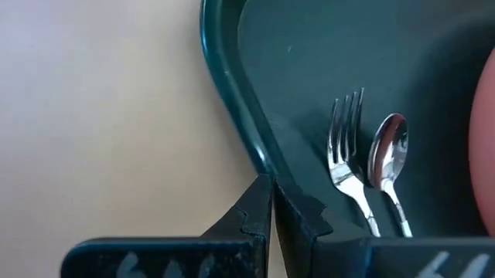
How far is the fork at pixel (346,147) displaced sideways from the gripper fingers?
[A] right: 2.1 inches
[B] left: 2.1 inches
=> [A]
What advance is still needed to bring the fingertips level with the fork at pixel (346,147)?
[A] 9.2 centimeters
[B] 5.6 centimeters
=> [B]
